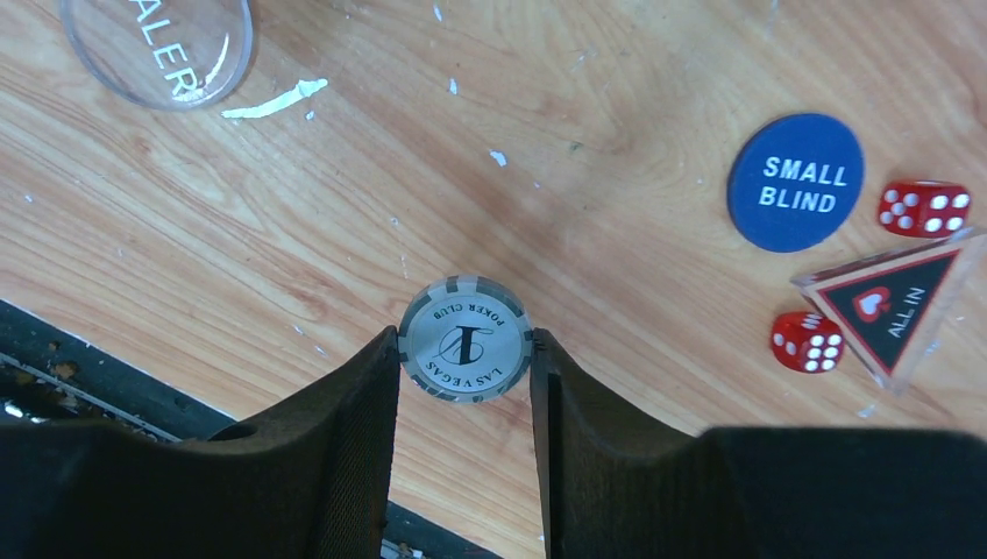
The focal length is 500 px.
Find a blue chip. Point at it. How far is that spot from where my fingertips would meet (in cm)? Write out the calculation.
Where the fingertips would meet: at (468, 342), depth: about 14.9 cm
Blue chip: at (796, 175), depth: about 17.0 cm
Ahead = object depth - fingertip depth = 17.0 - 14.9 = 2.1 cm
Right of the fingertips: about 11.2 cm
Down from the fingertips: about -5.4 cm
Distance = sqrt(ahead^2 + right^2 + down^2) = sqrt(2.1^2 + 11.2^2 + (-5.4)^2) = 12.6 cm
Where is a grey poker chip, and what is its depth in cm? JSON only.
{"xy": [463, 334], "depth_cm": 14.3}
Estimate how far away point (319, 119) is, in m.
0.157
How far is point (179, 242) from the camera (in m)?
0.166
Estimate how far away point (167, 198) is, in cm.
16.1
